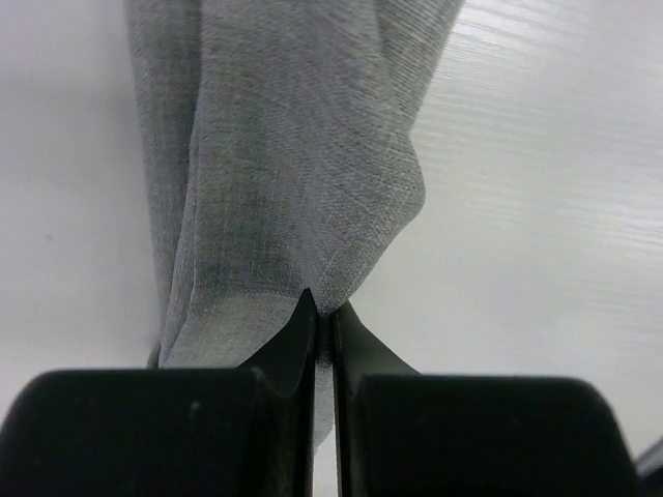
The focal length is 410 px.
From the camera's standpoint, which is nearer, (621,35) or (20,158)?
(621,35)

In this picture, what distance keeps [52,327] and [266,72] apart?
16.7cm

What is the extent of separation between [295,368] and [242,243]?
0.090m

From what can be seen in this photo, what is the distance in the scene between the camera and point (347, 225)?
0.127 meters

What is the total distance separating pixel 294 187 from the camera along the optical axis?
0.141 m

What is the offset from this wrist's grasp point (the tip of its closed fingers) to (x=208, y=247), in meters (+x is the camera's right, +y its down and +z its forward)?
(-0.046, -0.019, 0.011)

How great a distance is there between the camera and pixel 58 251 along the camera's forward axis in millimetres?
173

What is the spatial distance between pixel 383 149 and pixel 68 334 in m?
0.183

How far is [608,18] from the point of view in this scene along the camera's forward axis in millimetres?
124

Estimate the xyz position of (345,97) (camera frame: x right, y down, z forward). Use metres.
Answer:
(0.004, -0.045, 0.120)

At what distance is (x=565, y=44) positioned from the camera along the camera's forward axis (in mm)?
128

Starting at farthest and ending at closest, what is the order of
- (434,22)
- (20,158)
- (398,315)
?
(398,315) > (20,158) > (434,22)

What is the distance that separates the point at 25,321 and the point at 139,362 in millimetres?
57

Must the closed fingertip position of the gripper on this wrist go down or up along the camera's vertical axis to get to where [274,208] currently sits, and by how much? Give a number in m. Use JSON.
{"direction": "up", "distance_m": 0.034}

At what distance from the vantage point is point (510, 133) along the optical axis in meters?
0.144

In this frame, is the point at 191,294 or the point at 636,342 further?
the point at 636,342

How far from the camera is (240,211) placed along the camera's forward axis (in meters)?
0.154

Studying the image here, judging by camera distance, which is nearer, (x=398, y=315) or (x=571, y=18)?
(x=571, y=18)

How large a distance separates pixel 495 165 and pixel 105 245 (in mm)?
161

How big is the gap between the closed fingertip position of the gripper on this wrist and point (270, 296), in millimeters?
33

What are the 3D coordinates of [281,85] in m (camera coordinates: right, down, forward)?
(-0.016, -0.053, 0.129)

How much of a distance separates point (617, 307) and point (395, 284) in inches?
4.29

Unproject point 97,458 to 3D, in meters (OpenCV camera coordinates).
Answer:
(-0.017, 0.015, 0.030)

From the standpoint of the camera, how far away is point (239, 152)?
0.470ft

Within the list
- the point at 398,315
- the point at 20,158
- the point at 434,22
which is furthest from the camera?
the point at 398,315

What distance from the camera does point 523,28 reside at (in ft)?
0.410

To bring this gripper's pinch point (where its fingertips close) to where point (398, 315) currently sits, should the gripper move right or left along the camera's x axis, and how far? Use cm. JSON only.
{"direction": "right", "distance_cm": 3.5}
